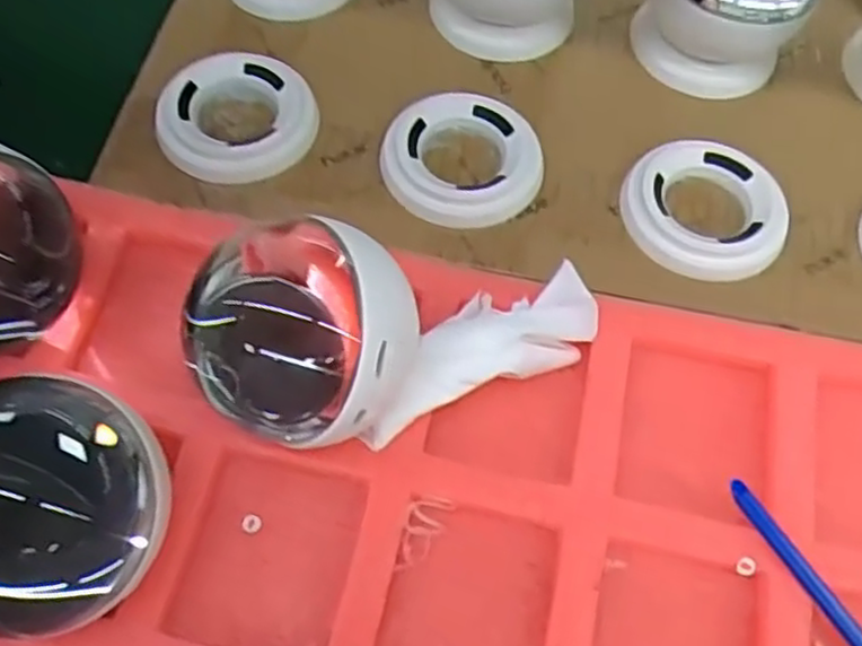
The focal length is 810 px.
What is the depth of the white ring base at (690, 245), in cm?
36.1
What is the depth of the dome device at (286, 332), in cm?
27.8
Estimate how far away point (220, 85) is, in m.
0.367
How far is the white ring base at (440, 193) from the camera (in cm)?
36.8
